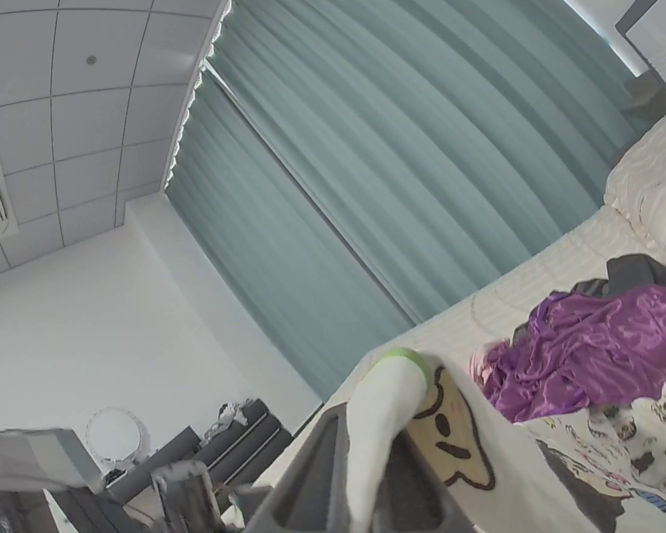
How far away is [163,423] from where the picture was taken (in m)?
2.54

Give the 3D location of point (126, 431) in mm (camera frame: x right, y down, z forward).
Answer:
(-1815, 1459, 2343)

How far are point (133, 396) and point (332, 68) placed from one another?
309.2cm

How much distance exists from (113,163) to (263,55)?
1696mm

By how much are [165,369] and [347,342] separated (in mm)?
1780

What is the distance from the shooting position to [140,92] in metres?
2.04

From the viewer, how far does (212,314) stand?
295.9cm

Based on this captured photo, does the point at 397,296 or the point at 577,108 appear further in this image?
the point at 397,296

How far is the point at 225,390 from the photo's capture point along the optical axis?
2.95 m

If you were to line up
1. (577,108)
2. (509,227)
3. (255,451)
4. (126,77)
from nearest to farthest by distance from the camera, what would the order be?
(577,108) → (509,227) → (126,77) → (255,451)

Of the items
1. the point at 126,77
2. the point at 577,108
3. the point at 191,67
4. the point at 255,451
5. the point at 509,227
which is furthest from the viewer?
the point at 255,451

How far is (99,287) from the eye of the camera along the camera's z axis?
9.238 feet

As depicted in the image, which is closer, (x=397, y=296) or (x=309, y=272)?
(x=397, y=296)

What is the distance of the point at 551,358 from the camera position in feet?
1.45

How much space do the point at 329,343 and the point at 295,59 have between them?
2153 millimetres

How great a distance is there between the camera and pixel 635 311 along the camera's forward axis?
36.2cm

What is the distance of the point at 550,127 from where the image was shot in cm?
117.5

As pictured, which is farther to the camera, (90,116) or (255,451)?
(255,451)

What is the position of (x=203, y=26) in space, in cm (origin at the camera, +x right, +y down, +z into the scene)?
(-99.9, -177.6, 190.5)

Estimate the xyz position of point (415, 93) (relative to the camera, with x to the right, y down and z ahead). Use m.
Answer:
(0.421, -0.886, 1.453)

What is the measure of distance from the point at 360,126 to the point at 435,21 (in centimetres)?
69.8

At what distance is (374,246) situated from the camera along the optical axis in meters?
1.99

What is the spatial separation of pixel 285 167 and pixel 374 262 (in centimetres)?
89.9
